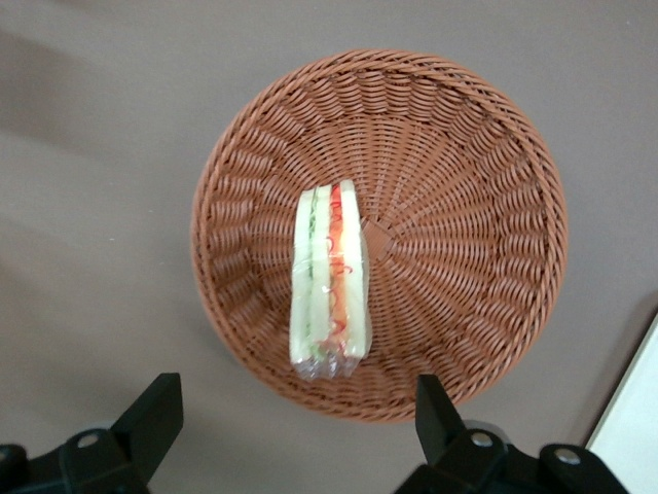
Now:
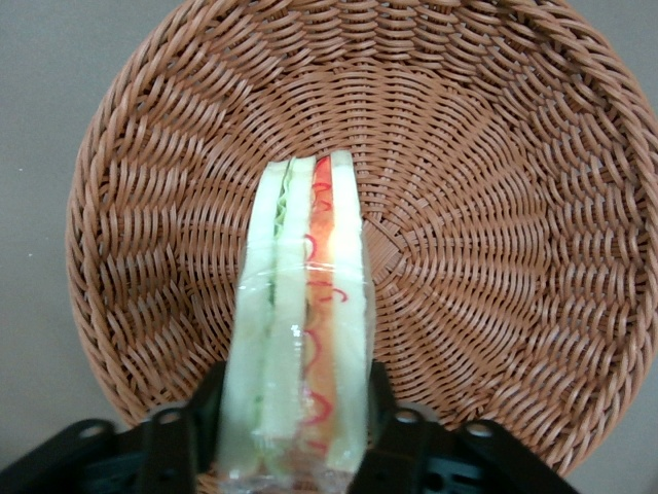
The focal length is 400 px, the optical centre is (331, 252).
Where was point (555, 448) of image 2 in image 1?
[500, 354]
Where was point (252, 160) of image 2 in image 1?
[292, 189]
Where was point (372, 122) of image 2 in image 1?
[366, 157]
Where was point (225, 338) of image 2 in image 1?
[286, 304]
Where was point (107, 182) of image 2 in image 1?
[210, 216]
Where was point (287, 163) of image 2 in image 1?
[314, 190]
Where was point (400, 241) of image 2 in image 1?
[391, 232]
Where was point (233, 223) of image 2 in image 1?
[284, 231]
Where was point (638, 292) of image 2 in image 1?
[545, 251]
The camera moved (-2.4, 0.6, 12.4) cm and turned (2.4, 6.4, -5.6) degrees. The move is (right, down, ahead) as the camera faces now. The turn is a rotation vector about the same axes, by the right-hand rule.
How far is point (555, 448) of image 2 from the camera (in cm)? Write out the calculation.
Match in image 1: (500, 354)
Lens distortion: small
With the camera's turn undone = (500, 354) rotated by (-2.4, -6.4, 5.6) degrees = (440, 381)
Disparity in x = 440 − 555 = -115 px
Pixels from centre = 440 − 331 = 109 px
Depth = (focal length × move right − pixels from centre × move ahead) ÷ disparity = (400 × (-2.4) − 109 × 12.4) ÷ (-115) = (-960 − 1351.6) ÷ (-115) = -2311.6 ÷ (-115) = 20.1 cm
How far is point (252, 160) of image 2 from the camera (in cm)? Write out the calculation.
Match in image 1: (292, 189)
Lens distortion: small
With the camera's turn undone = (292, 189) rotated by (-2.4, -6.4, 5.6) degrees = (252, 199)
Disparity in y = 199 − 160 = 39 px
Pixels from centre = 199 − 252 = -53 px
Depth = (focal length × move down − pixels from centre × move ahead) ÷ disparity = (400 × 0.6 − (-53) × 12.4) ÷ 39 = (240 − (-657.2)) ÷ 39 = 897.2 ÷ 39 = 23.0 cm
